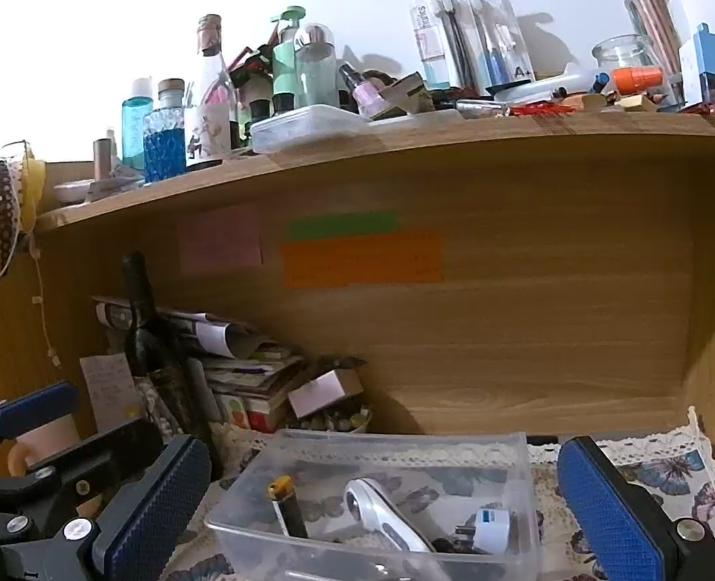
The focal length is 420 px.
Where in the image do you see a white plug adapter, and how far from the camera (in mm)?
[488,536], 285 mm

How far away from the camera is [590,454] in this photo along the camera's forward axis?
0.271ft

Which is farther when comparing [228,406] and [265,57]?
[228,406]

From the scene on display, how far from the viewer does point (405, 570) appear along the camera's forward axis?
237 millimetres

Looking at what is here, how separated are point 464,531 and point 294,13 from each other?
1.898 feet

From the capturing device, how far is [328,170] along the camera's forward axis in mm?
335

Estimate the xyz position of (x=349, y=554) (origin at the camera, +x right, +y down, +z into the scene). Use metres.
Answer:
(-0.008, 0.179, 0.245)

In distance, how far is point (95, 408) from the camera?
0.477 m

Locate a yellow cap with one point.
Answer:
(281,487)

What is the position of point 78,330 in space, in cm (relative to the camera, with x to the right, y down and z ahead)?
(-37.7, 4.5, 47.1)

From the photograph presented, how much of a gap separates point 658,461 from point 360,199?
0.459m

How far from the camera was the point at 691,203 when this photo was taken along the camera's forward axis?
362 mm

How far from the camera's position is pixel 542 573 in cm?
25.5

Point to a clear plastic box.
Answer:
(502, 575)

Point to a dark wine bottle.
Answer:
(148, 344)

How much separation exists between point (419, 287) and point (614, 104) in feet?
1.043

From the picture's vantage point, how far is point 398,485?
1.347ft

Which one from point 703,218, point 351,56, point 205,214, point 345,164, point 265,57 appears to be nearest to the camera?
point 345,164

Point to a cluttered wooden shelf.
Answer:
(426, 148)

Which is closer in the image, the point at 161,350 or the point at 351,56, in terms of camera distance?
the point at 161,350

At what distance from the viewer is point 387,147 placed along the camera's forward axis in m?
0.262

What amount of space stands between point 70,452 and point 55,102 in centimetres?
92.5
